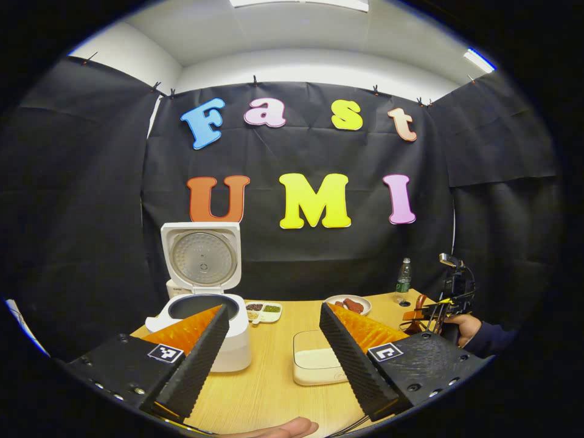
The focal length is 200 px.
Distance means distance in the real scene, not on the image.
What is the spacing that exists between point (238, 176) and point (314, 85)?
0.852 m

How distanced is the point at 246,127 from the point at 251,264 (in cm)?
83.9

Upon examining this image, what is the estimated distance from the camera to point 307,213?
0.974 meters

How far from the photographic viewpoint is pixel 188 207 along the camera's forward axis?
905mm

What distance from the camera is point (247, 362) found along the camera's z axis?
12.65 inches

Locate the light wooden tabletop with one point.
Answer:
(267, 389)

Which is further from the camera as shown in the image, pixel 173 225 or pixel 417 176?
pixel 417 176

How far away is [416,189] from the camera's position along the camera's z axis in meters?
1.005

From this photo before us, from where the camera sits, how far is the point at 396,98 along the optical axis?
1029 mm

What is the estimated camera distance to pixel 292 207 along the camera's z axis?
3.177 feet

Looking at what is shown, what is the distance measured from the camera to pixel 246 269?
92.3 centimetres

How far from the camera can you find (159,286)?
33.16 inches

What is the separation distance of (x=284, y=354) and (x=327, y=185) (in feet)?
2.846

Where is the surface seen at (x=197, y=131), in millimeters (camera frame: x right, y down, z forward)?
(-538, -583, 922)

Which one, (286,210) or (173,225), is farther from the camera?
(286,210)

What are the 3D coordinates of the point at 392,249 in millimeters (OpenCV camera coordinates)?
(564, 189, 977)

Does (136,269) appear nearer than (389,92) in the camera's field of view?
Yes

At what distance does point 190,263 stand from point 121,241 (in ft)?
1.760
